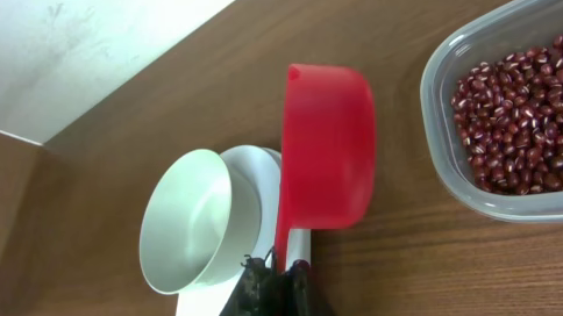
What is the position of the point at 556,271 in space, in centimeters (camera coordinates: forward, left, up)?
(21.0, -15.4, -6.3)

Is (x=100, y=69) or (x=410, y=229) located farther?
(x=100, y=69)

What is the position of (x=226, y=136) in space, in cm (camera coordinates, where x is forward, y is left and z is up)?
(46.4, 6.8, 2.7)

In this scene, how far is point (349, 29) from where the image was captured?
38.9 cm

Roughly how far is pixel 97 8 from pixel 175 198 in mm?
415

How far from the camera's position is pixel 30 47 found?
0.682m

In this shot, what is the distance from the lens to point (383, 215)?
0.291m

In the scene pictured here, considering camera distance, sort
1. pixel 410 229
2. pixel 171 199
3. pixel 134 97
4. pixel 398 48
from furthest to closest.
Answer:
pixel 134 97 → pixel 171 199 → pixel 398 48 → pixel 410 229

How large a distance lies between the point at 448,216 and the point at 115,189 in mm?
522

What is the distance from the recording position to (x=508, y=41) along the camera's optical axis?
21.3 cm

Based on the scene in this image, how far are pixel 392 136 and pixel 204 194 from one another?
18.5cm

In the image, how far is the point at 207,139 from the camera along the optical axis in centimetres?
49.0

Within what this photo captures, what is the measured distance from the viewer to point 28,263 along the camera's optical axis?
75.4 centimetres

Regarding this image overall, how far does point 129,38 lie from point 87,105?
0.263m

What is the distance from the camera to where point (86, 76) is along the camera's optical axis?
2.470 ft

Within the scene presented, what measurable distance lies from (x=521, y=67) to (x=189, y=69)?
48.7 centimetres

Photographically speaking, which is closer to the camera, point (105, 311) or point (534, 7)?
point (534, 7)

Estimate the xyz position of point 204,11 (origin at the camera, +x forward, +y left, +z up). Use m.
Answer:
(0.600, 0.125, 0.238)

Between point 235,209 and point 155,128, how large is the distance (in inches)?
14.52

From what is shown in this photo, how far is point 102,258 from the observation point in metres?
0.559

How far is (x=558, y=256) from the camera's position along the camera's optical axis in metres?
0.212

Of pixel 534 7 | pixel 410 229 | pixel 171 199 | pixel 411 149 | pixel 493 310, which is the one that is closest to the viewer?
pixel 534 7

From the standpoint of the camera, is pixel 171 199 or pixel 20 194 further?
pixel 20 194
